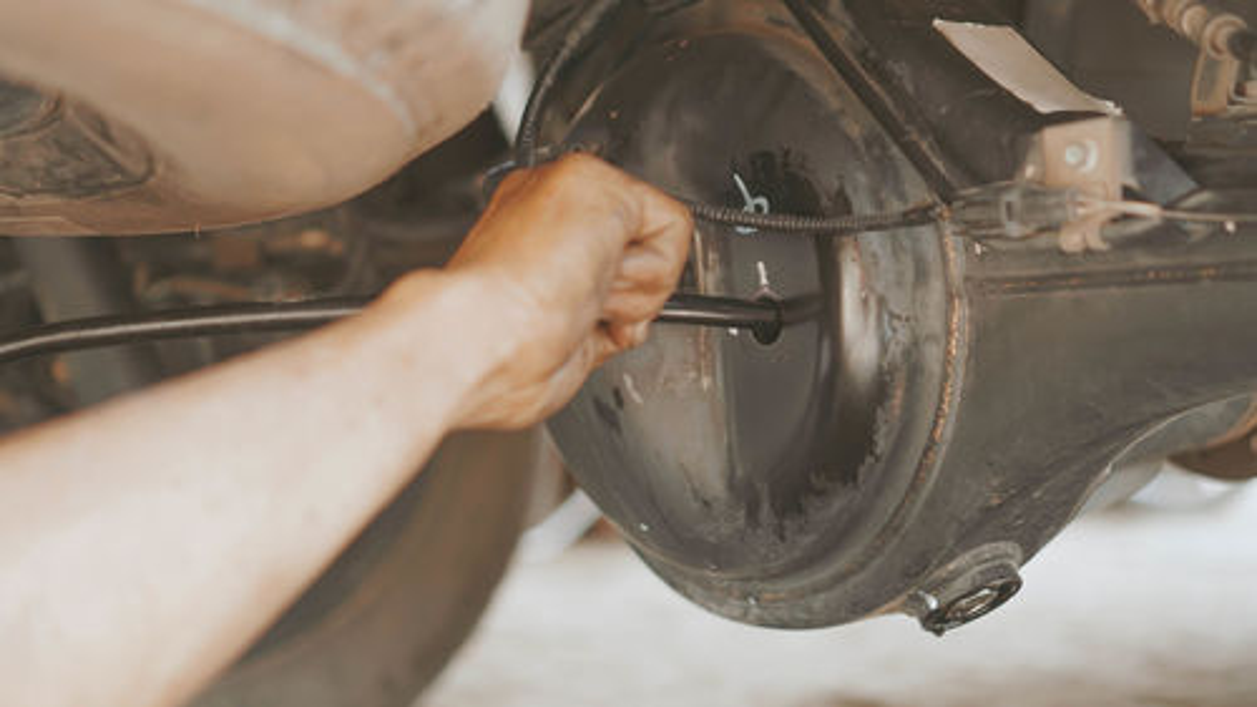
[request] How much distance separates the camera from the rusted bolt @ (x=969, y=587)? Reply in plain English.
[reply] Close to 82.6 centimetres.
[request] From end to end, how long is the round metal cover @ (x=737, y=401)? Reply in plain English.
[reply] It comes to about 25.4 centimetres.
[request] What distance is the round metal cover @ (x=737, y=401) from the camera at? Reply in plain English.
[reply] That's 84.3 centimetres.
